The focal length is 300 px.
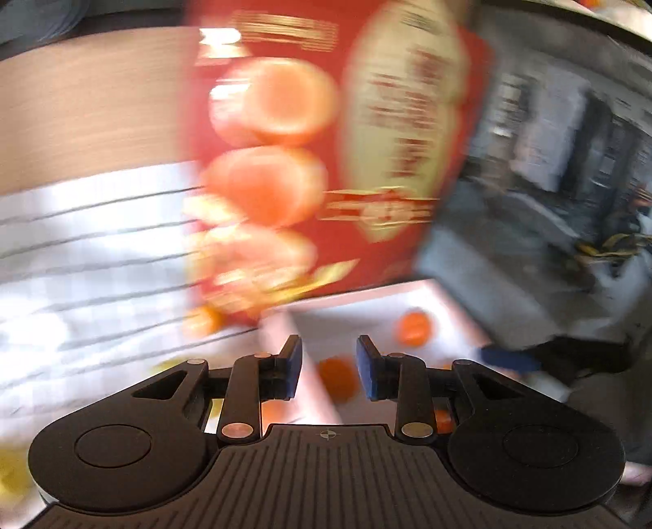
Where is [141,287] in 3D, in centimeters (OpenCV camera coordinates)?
(-18.9, 1.9, 27.1)

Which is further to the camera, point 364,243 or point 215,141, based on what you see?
point 364,243

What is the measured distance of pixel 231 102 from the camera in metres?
0.19

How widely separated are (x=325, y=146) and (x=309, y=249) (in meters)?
0.09

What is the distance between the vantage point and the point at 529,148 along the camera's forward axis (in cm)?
24.8

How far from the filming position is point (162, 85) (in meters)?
0.21

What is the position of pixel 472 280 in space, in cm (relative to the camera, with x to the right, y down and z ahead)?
(17.2, 1.3, 33.0)

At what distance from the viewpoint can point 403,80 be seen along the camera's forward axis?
209 mm

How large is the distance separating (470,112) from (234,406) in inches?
12.54

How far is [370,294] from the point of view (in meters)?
0.32

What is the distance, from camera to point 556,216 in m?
0.26

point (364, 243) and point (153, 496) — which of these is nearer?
point (153, 496)

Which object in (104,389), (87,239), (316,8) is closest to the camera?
(316,8)

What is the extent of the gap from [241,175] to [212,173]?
0.03 m

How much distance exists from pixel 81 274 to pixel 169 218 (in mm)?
114

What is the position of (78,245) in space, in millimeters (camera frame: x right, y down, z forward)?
(-255, -24, 237)

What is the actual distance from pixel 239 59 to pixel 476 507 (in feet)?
0.83

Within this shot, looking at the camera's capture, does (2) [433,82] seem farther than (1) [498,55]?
No

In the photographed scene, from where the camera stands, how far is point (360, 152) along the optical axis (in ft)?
0.77

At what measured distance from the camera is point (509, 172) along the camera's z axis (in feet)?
1.01

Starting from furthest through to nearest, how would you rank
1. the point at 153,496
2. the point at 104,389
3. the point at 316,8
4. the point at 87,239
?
the point at 87,239
the point at 104,389
the point at 316,8
the point at 153,496

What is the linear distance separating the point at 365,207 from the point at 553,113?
0.711 ft

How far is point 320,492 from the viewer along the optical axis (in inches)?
1.69
